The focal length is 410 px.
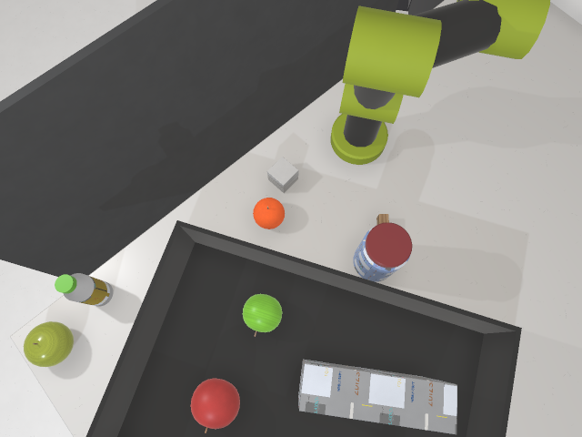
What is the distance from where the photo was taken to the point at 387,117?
2.330 ft

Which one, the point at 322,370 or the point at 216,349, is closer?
the point at 322,370

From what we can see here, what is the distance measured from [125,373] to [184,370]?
11.1 cm

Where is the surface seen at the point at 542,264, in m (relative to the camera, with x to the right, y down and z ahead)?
(0.497, 0.091, 0.810)

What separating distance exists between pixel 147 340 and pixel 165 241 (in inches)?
7.83

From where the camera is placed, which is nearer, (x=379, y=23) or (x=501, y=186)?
(x=379, y=23)

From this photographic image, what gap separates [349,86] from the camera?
0.688 m

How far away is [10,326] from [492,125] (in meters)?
1.903

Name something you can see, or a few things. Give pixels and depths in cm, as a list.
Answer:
- cube (283, 174): 82.5 cm
- box (378, 396): 57.7 cm
- jar (382, 251): 67.3 cm
- bottle (85, 289): 70.3 cm

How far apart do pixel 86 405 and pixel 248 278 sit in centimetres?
36.8

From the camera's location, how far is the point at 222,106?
45.78 inches

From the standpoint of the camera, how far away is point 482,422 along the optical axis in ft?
2.217

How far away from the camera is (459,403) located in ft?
2.406

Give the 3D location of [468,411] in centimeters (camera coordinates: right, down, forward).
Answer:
(31.7, 34.3, 73.0)

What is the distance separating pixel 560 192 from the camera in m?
0.855

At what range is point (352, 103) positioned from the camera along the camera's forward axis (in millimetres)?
701

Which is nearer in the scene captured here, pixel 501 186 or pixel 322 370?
pixel 322 370

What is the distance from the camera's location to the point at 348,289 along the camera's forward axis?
77.7 centimetres
